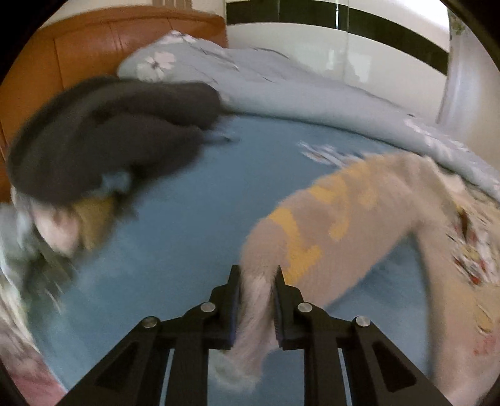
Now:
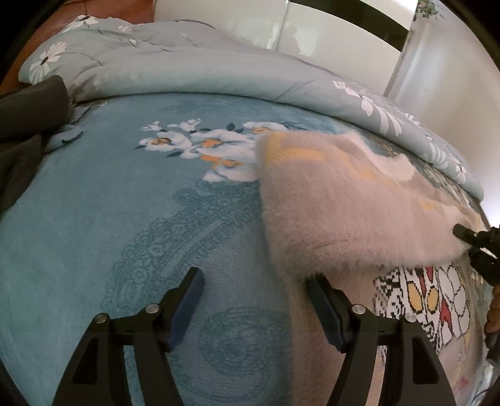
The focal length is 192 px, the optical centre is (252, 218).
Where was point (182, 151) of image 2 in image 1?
[337, 165]
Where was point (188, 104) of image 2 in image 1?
[316, 132]
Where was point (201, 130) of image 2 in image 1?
[339, 153]
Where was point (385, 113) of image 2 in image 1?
[440, 144]
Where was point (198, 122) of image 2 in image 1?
[333, 147]
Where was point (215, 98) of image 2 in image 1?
[332, 130]
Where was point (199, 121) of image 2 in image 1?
[333, 147]
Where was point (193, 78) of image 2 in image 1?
[313, 112]
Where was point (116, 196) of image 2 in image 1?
[310, 183]
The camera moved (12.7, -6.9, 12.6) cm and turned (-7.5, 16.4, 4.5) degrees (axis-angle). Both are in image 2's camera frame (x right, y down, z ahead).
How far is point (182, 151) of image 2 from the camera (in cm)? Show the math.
In image 1: (337, 165)
Lens distortion: too large to triangulate
Depth by eye ~ 19.4 cm
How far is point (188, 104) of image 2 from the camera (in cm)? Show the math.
In image 1: (316, 132)
Lens distortion: too large to triangulate
Depth by eye ~ 27.2 cm
